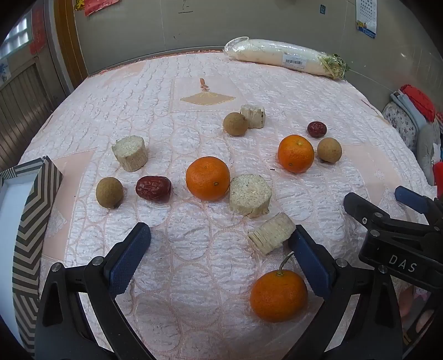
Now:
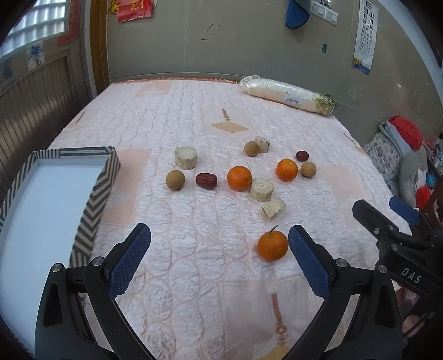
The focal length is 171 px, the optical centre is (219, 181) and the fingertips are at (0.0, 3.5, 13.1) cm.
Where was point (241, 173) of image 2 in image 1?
[206, 171]
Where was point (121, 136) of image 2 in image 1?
[73, 136]
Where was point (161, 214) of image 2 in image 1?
[92, 248]
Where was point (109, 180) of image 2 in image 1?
[45, 200]
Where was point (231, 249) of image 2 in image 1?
[189, 312]
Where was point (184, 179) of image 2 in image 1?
[121, 190]
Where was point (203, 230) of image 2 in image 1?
[143, 280]
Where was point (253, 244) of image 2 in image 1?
[231, 304]
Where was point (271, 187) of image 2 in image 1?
[267, 191]
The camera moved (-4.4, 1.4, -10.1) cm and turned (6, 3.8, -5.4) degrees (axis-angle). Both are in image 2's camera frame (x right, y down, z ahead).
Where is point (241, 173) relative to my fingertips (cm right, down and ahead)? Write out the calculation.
Same point in image 1: (206, 171)
Lens distortion: small
Corrected for the turn = (206, 171) rotated by (-6, -3.8, 5.4) degrees = (195, 187)
Shift in x = 195 - 241 = -46 px
Pixels from centre = 195 - 219 = -24 px
Depth = (focal length × move right - pixels from centre × move ahead) / shift = (171 × (-4.4) - (-24) × (-10.1)) / (-46) = (-752.4 - 242.4) / (-46) = -994.8 / (-46) = 21.6 cm
Right of the camera = (x - centre x) × depth / focal length = (241 - 219) × 21.6 / 171 = 2.8 cm
Down from the camera = (y - centre y) × depth / focal length = (173 - 181) × 21.6 / 171 = -1.0 cm
From the fingertips = (right, down, depth) - fingertips = (2.8, -1.0, 21.6) - (0.0, 3.5, 13.1) = (2.8, -4.5, 8.5) cm
Between the fingers? no
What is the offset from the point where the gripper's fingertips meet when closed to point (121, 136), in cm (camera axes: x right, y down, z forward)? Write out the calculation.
Same point in image 1: (73, 136)
Lens distortion: too large to triangulate
Depth by eye ≈ 27.6 cm
Right of the camera ≈ -18.5 cm
Down from the camera ≈ -8.5 cm
From the fingertips = (right, down, depth) - fingertips = (-18.5, -8.5, 27.6) - (0.0, 3.5, 13.1) = (-18.5, -12.0, 14.5) cm
Between the fingers? no
